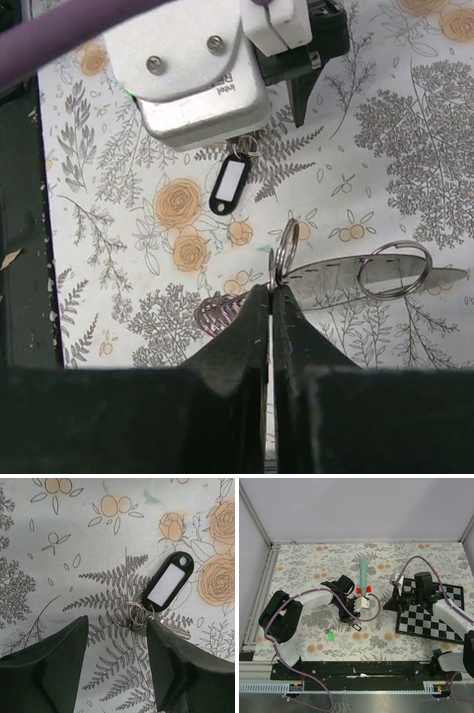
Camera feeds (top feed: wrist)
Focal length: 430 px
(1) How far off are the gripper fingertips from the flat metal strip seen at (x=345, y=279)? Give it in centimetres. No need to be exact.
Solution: approximately 13 centimetres
